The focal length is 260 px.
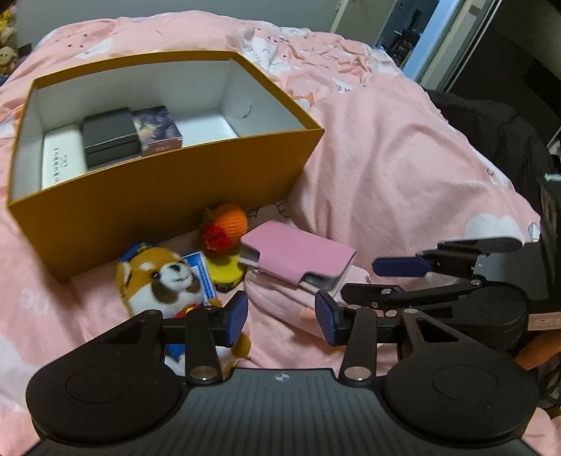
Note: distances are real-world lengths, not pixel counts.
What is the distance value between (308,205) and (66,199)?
9.93 inches

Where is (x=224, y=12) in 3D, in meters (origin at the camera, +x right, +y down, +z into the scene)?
(-0.400, -1.555, 1.305)

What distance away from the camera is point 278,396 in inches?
2.05

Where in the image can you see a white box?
(60,158)

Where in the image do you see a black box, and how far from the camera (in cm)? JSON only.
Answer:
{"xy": [109, 137], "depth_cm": 25.3}

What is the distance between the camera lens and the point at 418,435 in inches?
1.49

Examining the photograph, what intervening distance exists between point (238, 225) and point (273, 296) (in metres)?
0.076

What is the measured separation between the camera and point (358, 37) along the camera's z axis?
1.679 m

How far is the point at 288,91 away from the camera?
44.6 cm

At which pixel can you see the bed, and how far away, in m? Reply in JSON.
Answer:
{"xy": [403, 168], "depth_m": 0.267}

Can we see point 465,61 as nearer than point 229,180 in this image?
No

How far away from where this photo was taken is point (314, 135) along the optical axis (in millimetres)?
259

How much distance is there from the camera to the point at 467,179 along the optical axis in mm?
259

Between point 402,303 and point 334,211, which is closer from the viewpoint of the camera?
point 402,303

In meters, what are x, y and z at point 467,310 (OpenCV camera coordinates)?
(0.107, 0.043, 0.118)

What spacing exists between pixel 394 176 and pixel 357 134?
0.251 ft

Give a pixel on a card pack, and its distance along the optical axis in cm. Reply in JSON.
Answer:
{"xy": [156, 128], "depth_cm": 30.0}

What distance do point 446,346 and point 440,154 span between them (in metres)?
0.288

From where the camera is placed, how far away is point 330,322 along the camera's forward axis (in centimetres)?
10.7

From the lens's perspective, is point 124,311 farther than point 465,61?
No

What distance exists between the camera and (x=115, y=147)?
0.849 ft
